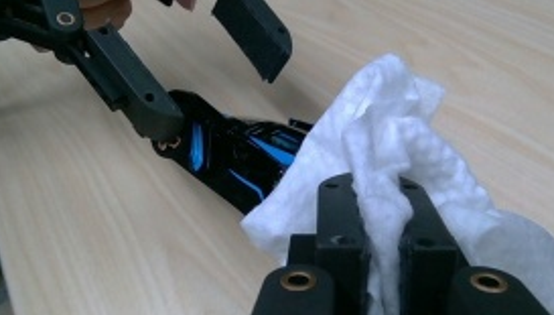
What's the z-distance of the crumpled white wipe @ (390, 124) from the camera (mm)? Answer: Its depth is about 99 mm.
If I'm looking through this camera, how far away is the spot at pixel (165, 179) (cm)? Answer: Somewhere near 23.8 cm.
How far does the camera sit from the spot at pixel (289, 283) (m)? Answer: I'd say 0.067 m.
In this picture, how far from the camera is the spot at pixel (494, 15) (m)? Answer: It's roughly 0.270 m from the lens.
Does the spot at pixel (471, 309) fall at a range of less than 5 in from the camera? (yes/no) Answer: yes
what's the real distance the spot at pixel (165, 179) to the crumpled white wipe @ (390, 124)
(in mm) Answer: It comes to 164 mm.
